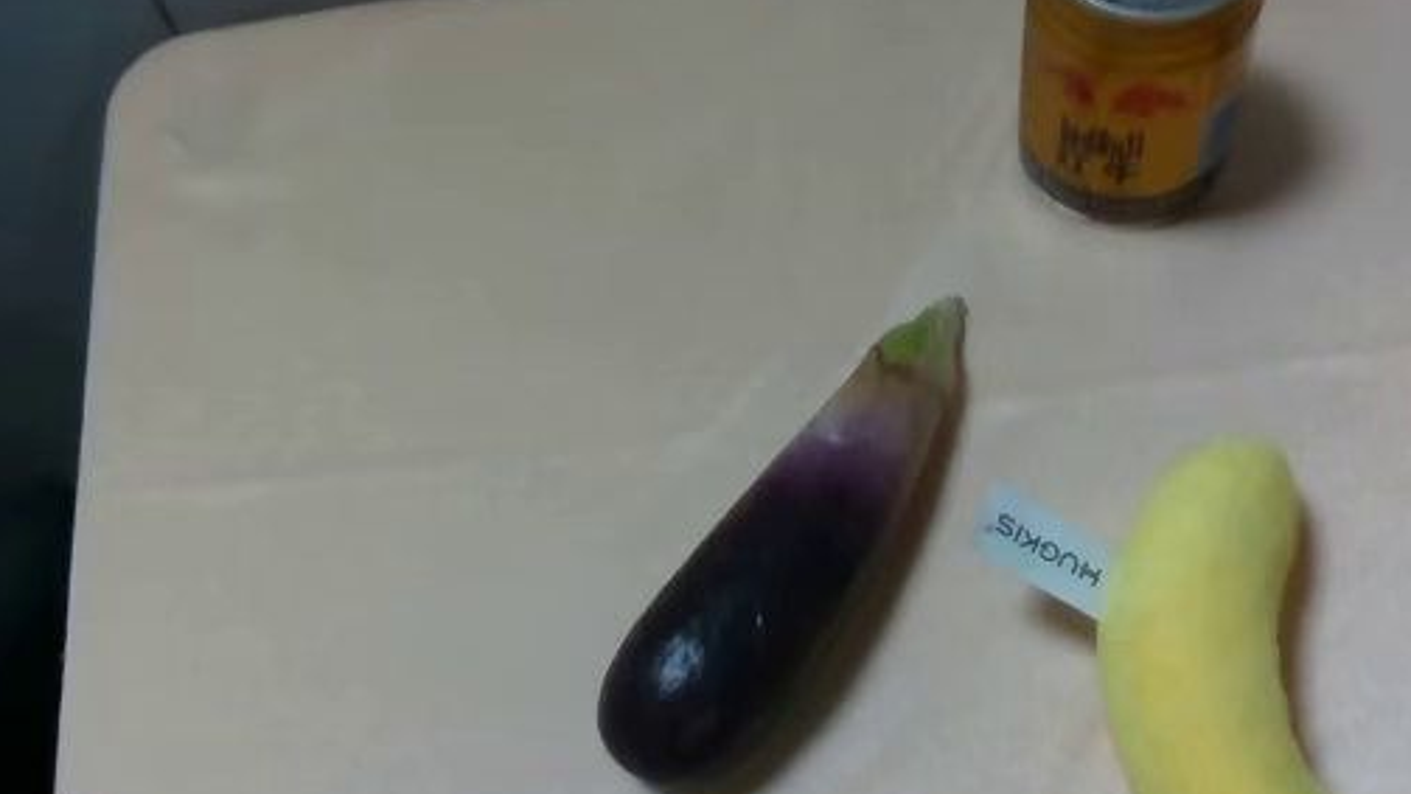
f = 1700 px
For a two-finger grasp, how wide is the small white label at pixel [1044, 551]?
1.8 cm
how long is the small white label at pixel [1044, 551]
3.4 cm
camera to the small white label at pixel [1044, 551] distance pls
41.4 cm
